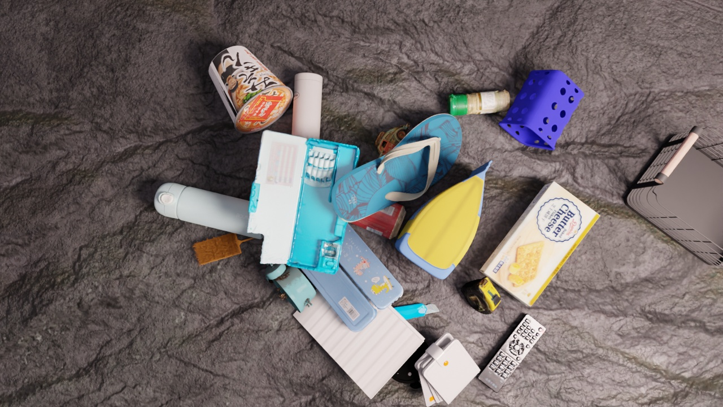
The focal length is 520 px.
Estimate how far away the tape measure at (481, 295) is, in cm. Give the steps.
Opposite edges: (470, 280), (492, 312)
Actual size parallel to the image plane ≈ 6.9 cm
Apparent size = √((492 - 470)² + (312 - 280)²) = 39 px
Distance from the camera = focal length × actual size / apparent size = 520 × 6.9 / 39 = 92.0 cm
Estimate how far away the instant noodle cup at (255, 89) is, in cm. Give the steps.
Opposite edges: (213, 58), (275, 121)
Actual size parallel to the image plane ≈ 16.3 cm
Apparent size = √((275 - 213)² + (121 - 58)²) = 88 px
Distance from the camera = focal length × actual size / apparent size = 520 × 16.3 / 88 = 96.3 cm
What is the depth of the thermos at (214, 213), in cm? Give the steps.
Opposite edges: (155, 209), (260, 235)
Actual size parallel to the image plane ≈ 20.2 cm
Apparent size = √((260 - 155)² + (235 - 209)²) = 108 px
Distance from the camera = focal length × actual size / apparent size = 520 × 20.2 / 108 = 97.3 cm
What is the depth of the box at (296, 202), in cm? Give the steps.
Opposite edges: (313, 138), (290, 266)
Actual size parallel to the image plane ≈ 22.5 cm
Apparent size = √((313 - 290)² + (266 - 138)²) = 130 px
Distance from the camera = focal length × actual size / apparent size = 520 × 22.5 / 130 = 90.0 cm
